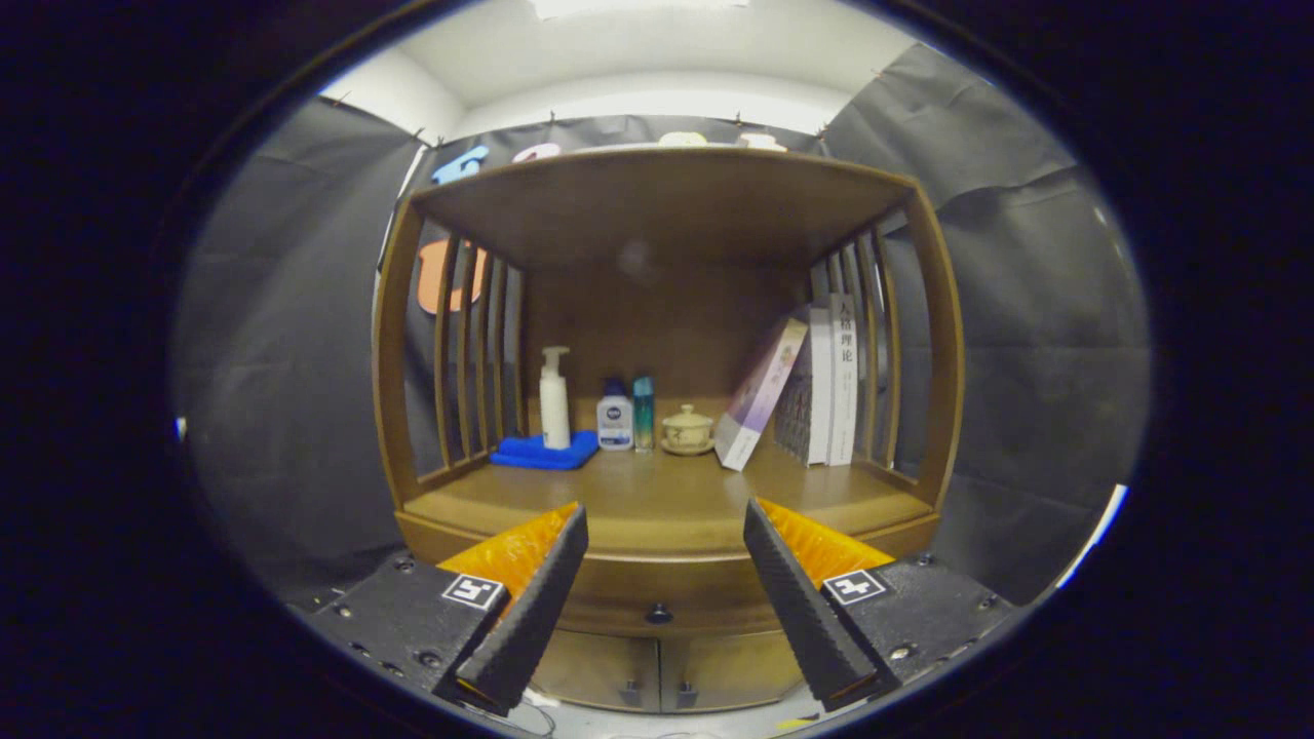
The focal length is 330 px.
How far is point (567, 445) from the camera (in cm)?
54.7
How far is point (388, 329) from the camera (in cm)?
26.0
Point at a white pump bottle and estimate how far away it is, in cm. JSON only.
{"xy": [554, 398], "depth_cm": 55.1}
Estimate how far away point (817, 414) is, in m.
0.436
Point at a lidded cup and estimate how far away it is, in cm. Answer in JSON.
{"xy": [687, 429], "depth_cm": 54.3}
